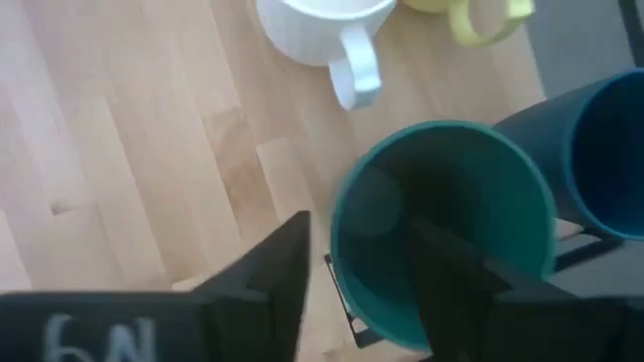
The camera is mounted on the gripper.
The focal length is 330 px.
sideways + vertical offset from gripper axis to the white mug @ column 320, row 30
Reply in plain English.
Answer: The alignment correction needed for the white mug @ column 320, row 30 in the end effector's frame is 1.1cm left and 6.9cm up.
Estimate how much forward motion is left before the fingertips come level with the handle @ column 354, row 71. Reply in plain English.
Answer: The approach-axis offset between the TCP and the handle @ column 354, row 71 is 7.0cm.
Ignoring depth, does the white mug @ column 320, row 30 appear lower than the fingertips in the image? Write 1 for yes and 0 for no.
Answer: 0.
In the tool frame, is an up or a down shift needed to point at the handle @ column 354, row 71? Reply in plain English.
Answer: In the tool frame, the vertical direction toward the handle @ column 354, row 71 is up.
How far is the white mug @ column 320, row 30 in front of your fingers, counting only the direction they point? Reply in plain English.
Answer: The approach depth from the fingertips to the white mug @ column 320, row 30 is about 7.9cm.
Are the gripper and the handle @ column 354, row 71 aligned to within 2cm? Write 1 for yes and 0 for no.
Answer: 0
